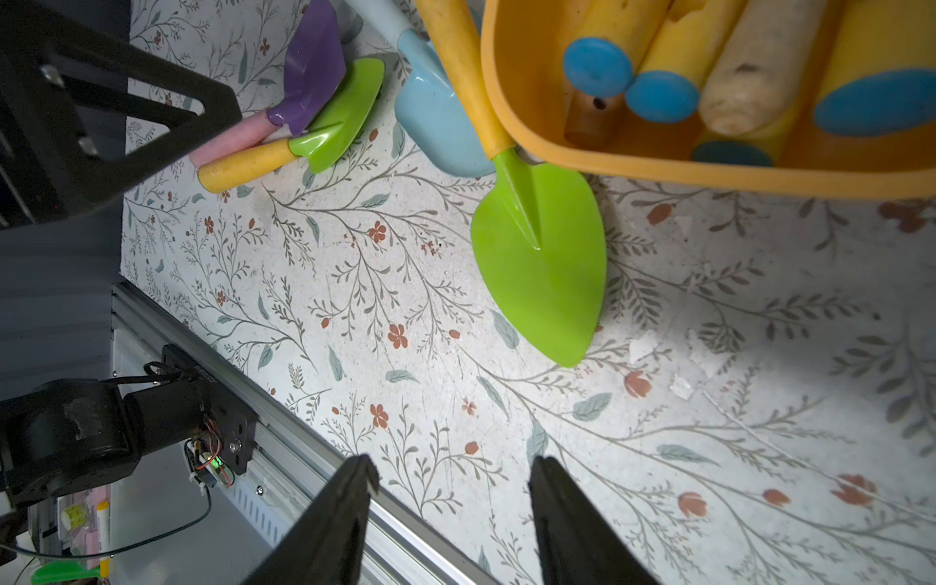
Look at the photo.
> What's the planar correction from the current tool axis to the blue shovel (cm)?
To center the blue shovel on the tool axis, the gripper moves 1.4 centimetres to the left and 8.3 centimetres up.
> Tell me the distance from the viewpoint to the blue shovel. Answer in cm.
The image puts the blue shovel at a depth of 21.4 centimetres.
